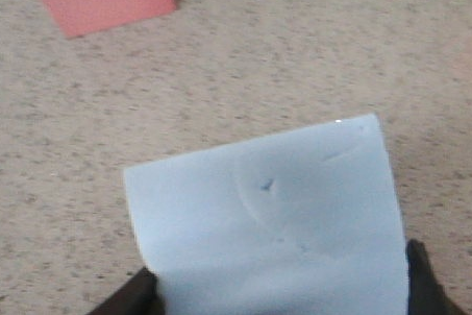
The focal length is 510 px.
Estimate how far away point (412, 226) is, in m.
0.258
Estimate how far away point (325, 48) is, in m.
0.284
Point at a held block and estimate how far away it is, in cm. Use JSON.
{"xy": [273, 272], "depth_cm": 10.7}
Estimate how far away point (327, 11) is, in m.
0.290
